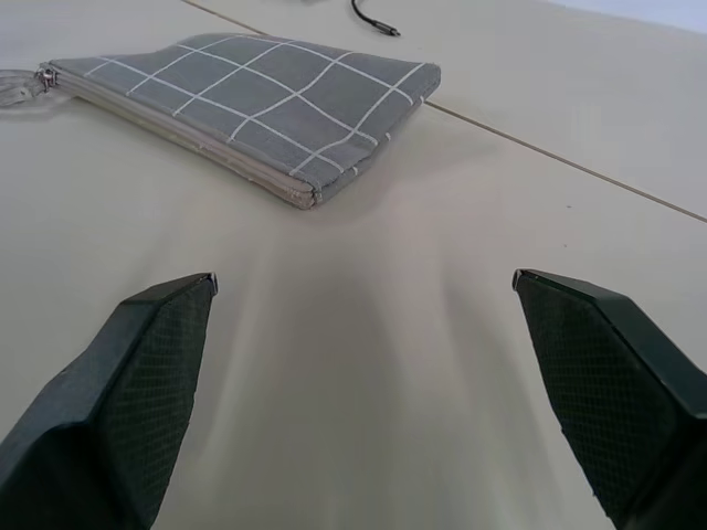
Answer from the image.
Operator: depth from camera for the pouch at [255, 110]
Robot: 19 cm
Operator: depth from camera for the point at [230, 27]
Robot: 29 cm
Operator: depth from camera for the point at [221, 426]
Robot: 11 cm
Operator: depth from camera for the point at [299, 161]
Robot: 17 cm
Operator: depth from camera for the point at [218, 24]
Robot: 29 cm
Operator: depth from camera for the point at [132, 361]
Robot: 6 cm
Operator: Is it the point at [264, 467] or the point at [368, 24] that's closer to the camera?
Robot: The point at [264, 467]
